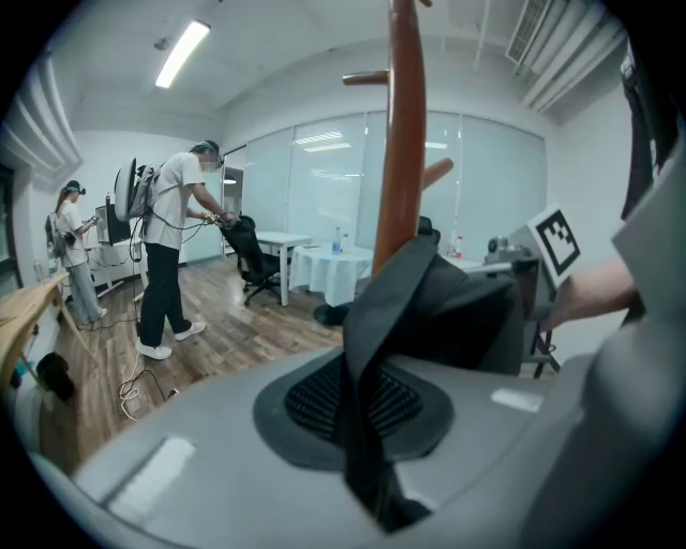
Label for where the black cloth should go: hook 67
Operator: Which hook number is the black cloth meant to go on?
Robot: The black cloth should go on hook 67.
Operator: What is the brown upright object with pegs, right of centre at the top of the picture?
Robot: A wooden coat stand
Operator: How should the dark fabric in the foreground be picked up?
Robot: Pinch a loose fold gently and lift it slowly so it doesn't snag.
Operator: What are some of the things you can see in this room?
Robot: People, chairs, tables, bottles, a wooden stand
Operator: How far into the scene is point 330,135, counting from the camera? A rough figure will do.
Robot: Approximately 6 feet.
